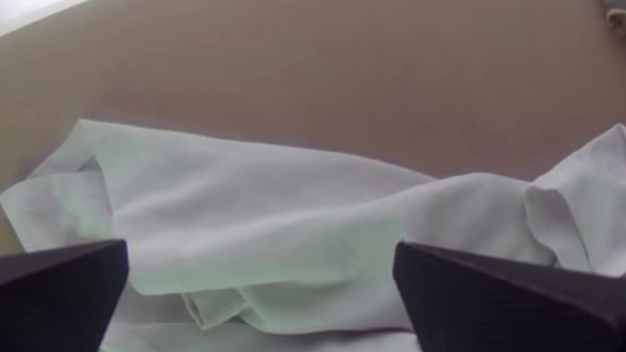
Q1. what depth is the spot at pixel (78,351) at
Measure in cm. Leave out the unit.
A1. 7.8

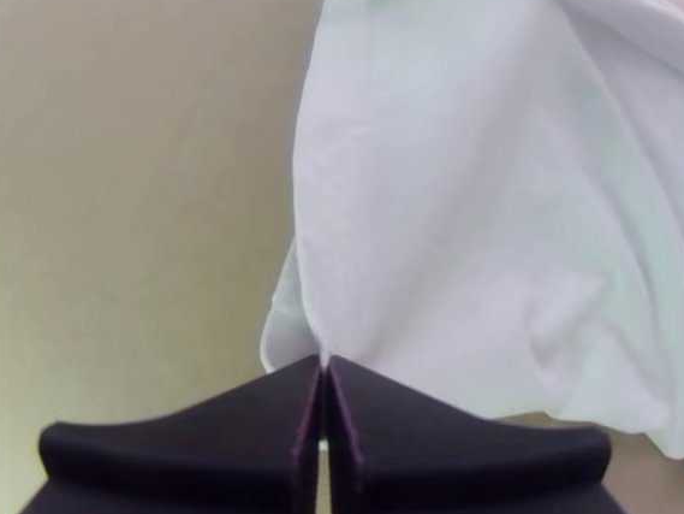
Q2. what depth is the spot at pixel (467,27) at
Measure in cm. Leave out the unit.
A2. 21.1

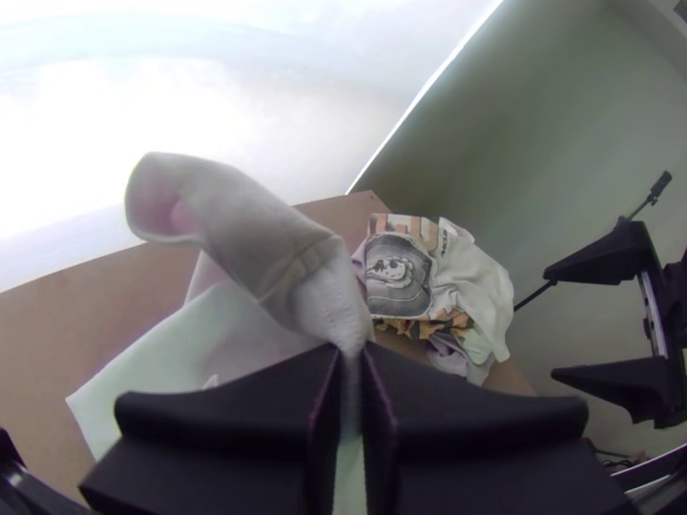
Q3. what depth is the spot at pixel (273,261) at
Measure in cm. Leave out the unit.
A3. 11.5

